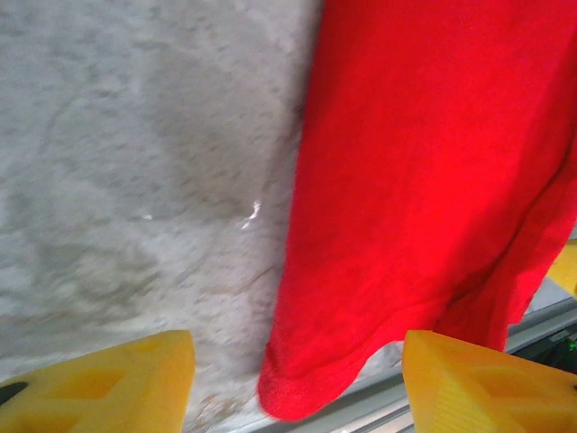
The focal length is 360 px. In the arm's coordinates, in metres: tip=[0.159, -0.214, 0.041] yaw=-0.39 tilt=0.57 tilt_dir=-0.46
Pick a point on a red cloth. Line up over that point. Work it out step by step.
Red cloth: pixel (435, 205)
Where the gripper would land: (245, 284)
Gap right in the picture ≈ 0.072 m
Gap up in the picture ≈ 0.017 m
Picture right, in the arm's axes = (cos(yaw), sin(yaw)) = (cos(-0.39), sin(-0.39)) = (0.925, -0.380)
Picture up, in the arm's axes = (-sin(yaw), cos(yaw)) = (0.380, 0.925)
Move = gap right · picture right + gap up · picture up = 0.072 · (0.925, -0.380) + 0.017 · (0.380, 0.925) = (0.073, -0.012) m
Target = tip + move = (0.159, -0.214) + (0.073, -0.012) = (0.232, -0.226) m
Length of the move = √(0.073² + (-0.012)²) = 0.074 m
Lined up before moving (within 0.02 m)? 0.074 ≥ 0.02, so no
